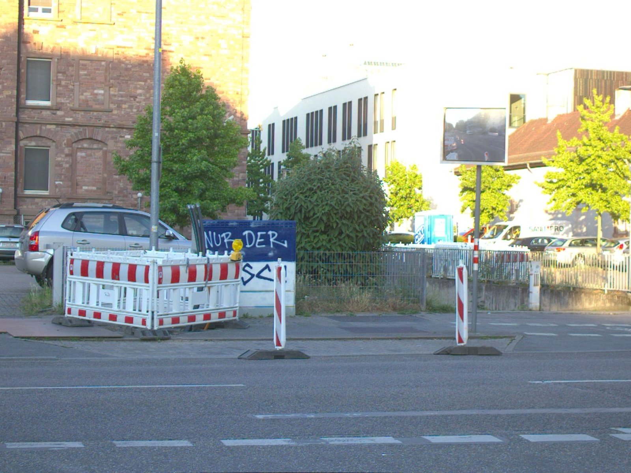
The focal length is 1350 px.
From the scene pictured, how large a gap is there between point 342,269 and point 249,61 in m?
36.2

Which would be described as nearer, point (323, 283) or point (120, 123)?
point (323, 283)

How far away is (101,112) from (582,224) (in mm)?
25579

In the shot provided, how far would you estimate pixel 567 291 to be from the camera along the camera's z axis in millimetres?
32498

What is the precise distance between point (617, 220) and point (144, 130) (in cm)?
2531

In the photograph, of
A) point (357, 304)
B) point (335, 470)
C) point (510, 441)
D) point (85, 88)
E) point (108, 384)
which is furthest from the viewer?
point (85, 88)

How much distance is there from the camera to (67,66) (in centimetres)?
5832

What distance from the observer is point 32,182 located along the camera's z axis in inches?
2283

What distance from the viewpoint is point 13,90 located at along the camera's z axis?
5712 cm

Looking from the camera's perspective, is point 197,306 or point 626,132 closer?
point 197,306

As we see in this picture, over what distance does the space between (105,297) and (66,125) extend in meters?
39.5

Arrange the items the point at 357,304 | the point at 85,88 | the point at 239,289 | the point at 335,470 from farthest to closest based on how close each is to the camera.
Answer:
the point at 85,88 → the point at 357,304 → the point at 239,289 → the point at 335,470

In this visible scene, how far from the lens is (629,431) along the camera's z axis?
1002 cm

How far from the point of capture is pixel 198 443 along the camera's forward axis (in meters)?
8.84

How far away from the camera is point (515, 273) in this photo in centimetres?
3617

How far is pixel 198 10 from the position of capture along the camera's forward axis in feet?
196

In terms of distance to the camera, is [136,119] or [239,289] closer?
[239,289]

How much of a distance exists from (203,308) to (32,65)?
40.5m

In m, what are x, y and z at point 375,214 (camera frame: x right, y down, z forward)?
(1.13, -0.41, 25.44)

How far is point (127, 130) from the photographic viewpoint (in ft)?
194

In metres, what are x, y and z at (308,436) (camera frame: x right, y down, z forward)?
(-0.05, 1.37, 9.32)

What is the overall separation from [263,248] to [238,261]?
235 cm

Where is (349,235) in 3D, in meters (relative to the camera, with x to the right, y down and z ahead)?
(0.64, -0.01, 25.45)
